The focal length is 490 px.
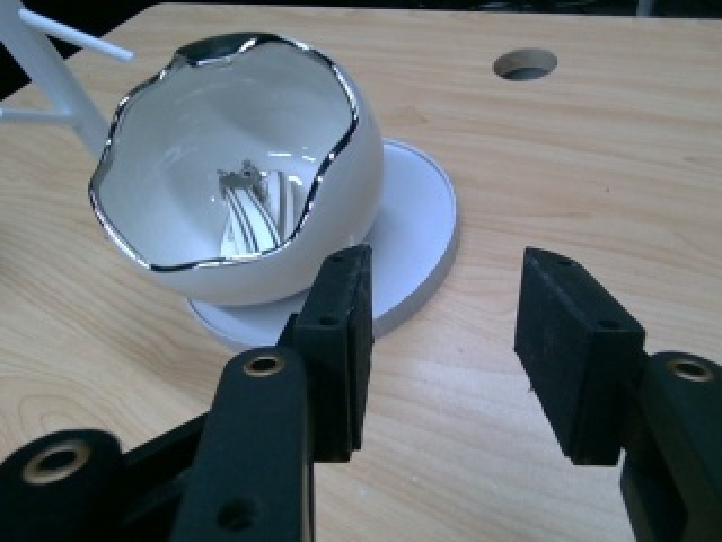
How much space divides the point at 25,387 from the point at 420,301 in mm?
227

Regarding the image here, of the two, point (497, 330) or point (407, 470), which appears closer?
point (407, 470)

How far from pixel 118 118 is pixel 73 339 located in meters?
0.138

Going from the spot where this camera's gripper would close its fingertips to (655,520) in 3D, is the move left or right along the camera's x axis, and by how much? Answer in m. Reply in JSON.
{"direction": "right", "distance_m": 0.020}

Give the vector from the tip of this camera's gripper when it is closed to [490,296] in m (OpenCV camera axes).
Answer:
(0.047, 0.007, 0.134)

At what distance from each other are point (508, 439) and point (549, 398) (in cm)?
12.7

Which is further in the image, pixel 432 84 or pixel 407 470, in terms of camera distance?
pixel 432 84

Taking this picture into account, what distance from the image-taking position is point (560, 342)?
8.0 cm

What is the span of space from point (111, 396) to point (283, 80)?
0.188 meters

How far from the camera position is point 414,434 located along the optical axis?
21.1 cm

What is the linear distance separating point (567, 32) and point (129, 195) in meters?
0.353

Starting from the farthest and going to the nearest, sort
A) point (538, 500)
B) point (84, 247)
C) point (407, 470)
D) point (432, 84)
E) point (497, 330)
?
point (432, 84) > point (84, 247) > point (497, 330) > point (407, 470) > point (538, 500)

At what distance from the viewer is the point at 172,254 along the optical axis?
0.258m

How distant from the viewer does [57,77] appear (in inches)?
11.38

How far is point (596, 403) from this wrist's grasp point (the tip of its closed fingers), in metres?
0.044

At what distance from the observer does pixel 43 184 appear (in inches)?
17.18

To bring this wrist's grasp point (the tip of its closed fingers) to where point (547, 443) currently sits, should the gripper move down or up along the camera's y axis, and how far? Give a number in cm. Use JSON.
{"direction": "down", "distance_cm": 6.4}

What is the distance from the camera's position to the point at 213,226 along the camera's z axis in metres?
0.288

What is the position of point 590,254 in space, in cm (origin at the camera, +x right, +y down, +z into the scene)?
(12.0, -0.9, 24.6)

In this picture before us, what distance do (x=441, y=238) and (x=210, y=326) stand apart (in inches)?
5.11

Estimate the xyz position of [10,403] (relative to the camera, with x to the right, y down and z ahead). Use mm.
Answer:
(-192, 73, 287)

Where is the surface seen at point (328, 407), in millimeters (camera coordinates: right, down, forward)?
(-5, 21, 77)

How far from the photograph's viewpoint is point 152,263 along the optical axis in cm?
23.0

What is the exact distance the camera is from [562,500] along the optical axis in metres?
0.179

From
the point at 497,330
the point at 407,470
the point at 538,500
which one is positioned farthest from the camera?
the point at 497,330

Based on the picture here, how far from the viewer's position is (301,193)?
0.282 m
